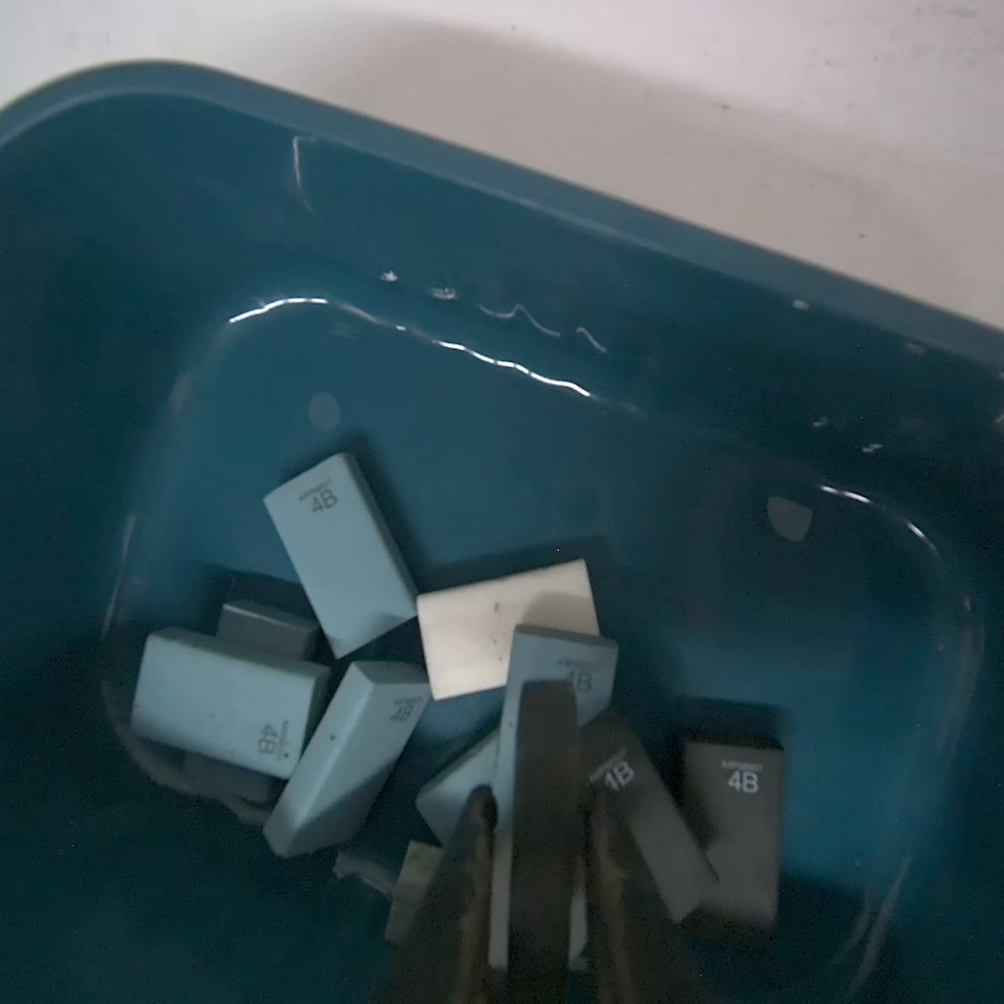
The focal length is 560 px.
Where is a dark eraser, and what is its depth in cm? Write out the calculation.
Pixel: (617, 765)
Opposite edges: (591, 722), (698, 905)
Apparent span = √((698 - 591)² + (905 - 722)²) = 212 px
Actual span ≈ 4.7 cm
Distance = focal length × actual span / apparent span = 560 × 4.7 / 212 = 12.4 cm
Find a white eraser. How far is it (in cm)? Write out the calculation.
Pixel: (472, 615)
Opposite edges: (424, 649), (595, 610)
Apparent span = √((595 - 424)² + (649 - 610)²) = 175 px
Actual span ≈ 4.5 cm
Distance = focal length × actual span / apparent span = 560 × 4.5 / 175 = 14.4 cm
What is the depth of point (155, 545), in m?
0.160
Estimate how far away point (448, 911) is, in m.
0.068
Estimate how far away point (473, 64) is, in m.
0.159
